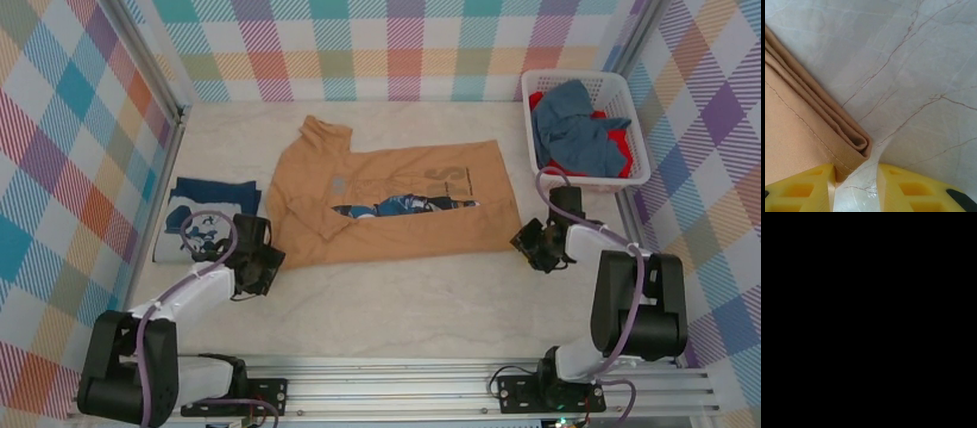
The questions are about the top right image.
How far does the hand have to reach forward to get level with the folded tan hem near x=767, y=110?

About 2.7 cm.

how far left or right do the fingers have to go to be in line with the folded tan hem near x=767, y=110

5.5 cm left.

